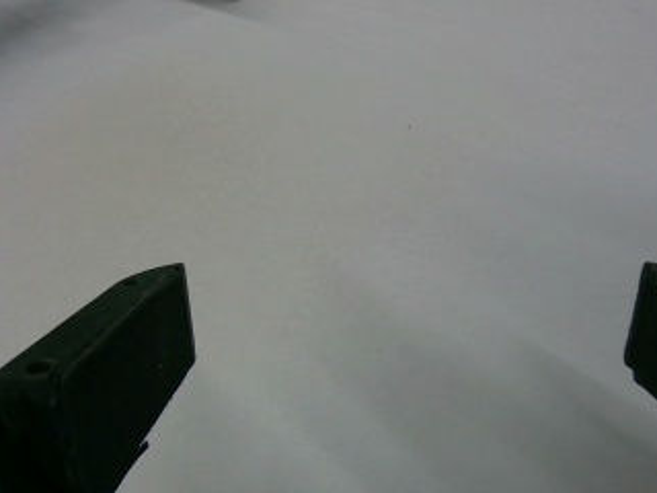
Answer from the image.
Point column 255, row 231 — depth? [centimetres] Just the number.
17.9
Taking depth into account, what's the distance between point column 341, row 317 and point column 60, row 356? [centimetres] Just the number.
9.3
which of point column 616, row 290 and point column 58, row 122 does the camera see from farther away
point column 58, row 122
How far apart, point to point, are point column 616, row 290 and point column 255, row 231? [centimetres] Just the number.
12.7
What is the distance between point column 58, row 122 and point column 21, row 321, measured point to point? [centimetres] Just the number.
14.2
